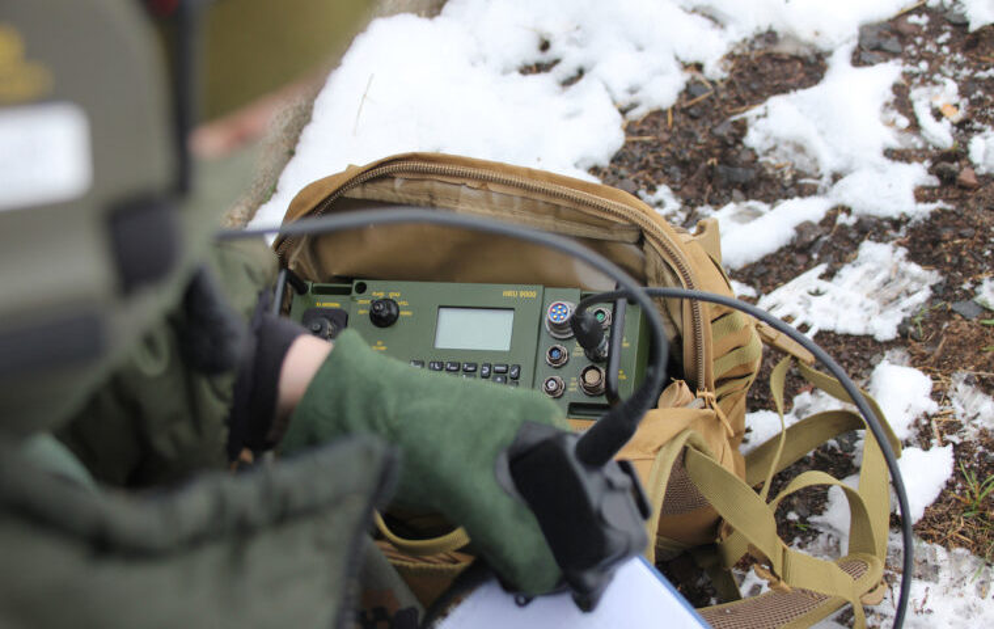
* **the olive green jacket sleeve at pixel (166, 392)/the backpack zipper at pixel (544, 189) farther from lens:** the backpack zipper
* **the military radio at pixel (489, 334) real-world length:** 27.0 cm
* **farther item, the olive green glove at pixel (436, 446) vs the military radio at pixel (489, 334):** the military radio
